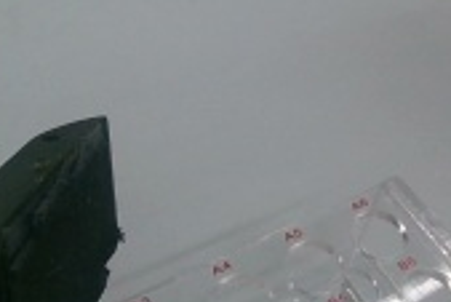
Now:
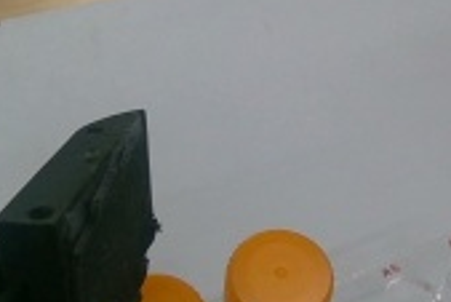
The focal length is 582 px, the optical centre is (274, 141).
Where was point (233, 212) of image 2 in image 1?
[155, 186]
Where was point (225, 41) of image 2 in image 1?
[149, 14]
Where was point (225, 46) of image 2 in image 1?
[149, 20]
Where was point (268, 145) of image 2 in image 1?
[191, 118]
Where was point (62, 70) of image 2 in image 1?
out of view
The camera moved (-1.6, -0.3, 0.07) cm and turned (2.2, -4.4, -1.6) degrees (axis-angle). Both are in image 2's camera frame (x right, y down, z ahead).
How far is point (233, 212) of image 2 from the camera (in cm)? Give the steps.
Same point in image 1: (155, 186)
Lens distortion: small
With the camera's turn undone = (155, 186) rotated by (-2.2, 4.4, 1.6) degrees = (199, 205)
Parallax in x = 199 - 233 = -34 px
Pixels from centre = 199 - 274 = -75 px
Depth = (focal length × move right - pixels from centre × move ahead) / parallax = (582 × (-1.6) - (-75) × 0.07) / (-34) = (-931.2 - (-5.25)) / (-34) = -925.95 / (-34) = 27.2 cm
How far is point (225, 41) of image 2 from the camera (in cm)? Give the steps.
Same point in image 1: (149, 14)
Lens distortion: small
With the camera's turn undone = (149, 14) rotated by (-2.2, 4.4, 1.6) degrees = (199, 36)
Parallax in x = 199 - 225 = -26 px
Pixels from centre = 199 - 274 = -75 px
Depth = (focal length × move right - pixels from centre × move ahead) / parallax = (582 × (-1.6) - (-75) × 0.07) / (-26) = (-931.2 - (-5.25)) / (-26) = -925.95 / (-26) = 35.6 cm
